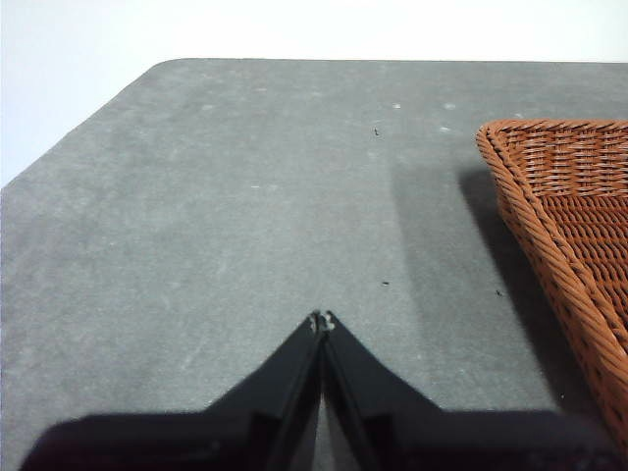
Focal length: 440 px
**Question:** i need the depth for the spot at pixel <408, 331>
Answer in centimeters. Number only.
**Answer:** 27

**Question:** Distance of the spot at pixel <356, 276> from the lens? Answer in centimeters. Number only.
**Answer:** 30

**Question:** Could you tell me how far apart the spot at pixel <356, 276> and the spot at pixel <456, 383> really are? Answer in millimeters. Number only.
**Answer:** 97

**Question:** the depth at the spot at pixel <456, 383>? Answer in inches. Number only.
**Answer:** 9

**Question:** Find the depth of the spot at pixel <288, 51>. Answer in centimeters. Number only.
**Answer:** 70

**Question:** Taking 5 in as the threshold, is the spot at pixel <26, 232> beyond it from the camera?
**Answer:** Yep

